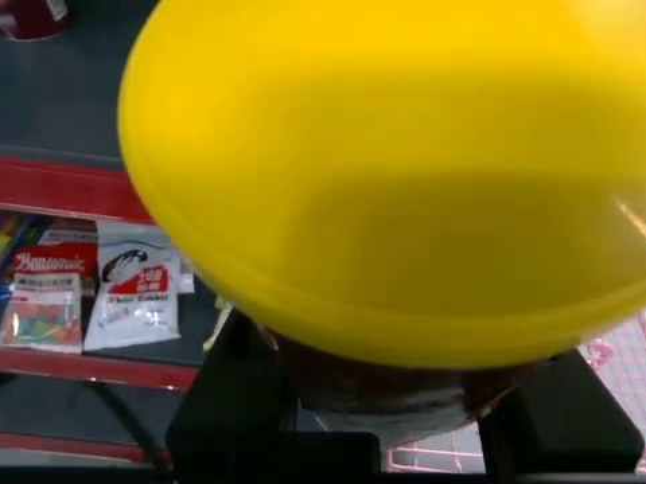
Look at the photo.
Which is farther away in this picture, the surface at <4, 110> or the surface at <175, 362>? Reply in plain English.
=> That's the surface at <175, 362>.
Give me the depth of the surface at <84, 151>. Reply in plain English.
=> Roughly 34.0 cm from the viewpoint.
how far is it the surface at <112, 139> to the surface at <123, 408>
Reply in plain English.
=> Roughly 82.7 cm in a straight line.
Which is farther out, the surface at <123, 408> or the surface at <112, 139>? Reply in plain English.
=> the surface at <123, 408>
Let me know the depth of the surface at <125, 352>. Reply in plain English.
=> Its depth is about 67.2 cm.
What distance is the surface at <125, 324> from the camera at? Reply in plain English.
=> The depth is 67.7 cm.
